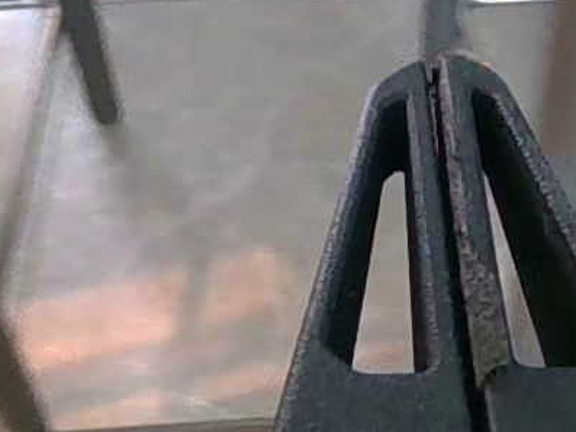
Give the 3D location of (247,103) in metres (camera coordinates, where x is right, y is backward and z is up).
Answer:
(-0.044, -1.115, 0.135)

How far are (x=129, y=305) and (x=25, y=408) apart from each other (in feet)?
0.71

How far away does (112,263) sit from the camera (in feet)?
3.19

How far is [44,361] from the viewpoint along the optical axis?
2.962 ft

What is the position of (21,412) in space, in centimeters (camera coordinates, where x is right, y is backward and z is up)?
(-19.6, -73.6, -14.5)

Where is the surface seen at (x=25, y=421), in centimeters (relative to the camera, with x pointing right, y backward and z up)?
(-19.6, -74.7, -15.4)

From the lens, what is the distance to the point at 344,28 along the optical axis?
3.929 feet

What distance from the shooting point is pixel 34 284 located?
3.148ft

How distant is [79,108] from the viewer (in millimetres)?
1126

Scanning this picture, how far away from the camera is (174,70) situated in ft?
3.81

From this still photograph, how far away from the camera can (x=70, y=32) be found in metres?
0.97

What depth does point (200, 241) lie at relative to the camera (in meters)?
0.98

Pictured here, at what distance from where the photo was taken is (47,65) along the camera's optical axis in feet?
3.71
